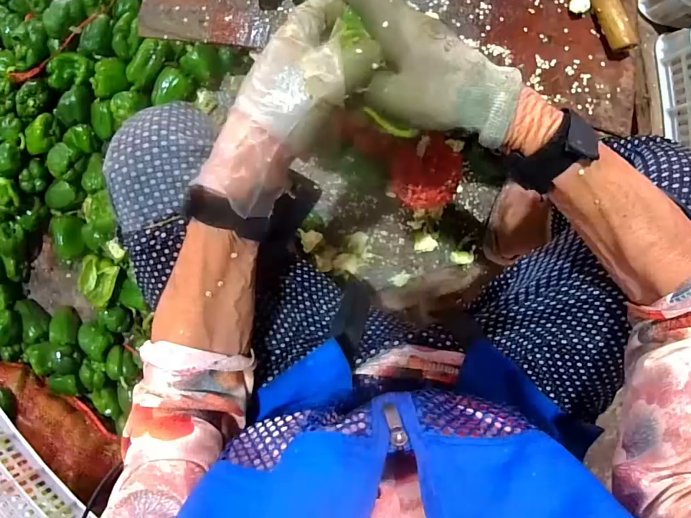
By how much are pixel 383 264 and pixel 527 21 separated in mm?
447

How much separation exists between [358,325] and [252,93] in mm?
249

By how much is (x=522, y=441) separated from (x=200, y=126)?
1.028 ft

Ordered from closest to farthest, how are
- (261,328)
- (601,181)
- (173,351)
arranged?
(601,181) < (173,351) < (261,328)

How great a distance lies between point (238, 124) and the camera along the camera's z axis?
0.255 meters

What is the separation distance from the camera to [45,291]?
2.425ft

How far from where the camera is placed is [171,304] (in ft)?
0.951

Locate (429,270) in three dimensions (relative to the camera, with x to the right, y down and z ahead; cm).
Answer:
(13.6, 2.0, 71.2)

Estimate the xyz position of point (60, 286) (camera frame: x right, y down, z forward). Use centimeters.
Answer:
(-56.2, 7.0, 73.8)

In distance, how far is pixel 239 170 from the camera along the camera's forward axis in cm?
25.7

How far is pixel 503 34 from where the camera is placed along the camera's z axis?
0.363 metres

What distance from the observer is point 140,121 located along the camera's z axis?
29.7 centimetres

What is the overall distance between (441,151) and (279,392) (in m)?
0.267

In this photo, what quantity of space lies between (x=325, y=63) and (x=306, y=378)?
242mm

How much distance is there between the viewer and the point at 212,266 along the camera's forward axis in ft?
0.932

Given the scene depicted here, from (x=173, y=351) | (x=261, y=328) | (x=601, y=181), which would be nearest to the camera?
(x=601, y=181)

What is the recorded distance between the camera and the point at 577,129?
22.5cm

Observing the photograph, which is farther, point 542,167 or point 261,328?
point 261,328

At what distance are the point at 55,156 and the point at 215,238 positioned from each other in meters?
0.532

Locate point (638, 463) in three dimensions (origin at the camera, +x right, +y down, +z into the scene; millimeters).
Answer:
(164, 125, 194)

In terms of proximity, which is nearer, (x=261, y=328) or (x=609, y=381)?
(x=609, y=381)

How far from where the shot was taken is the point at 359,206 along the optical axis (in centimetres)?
70.4
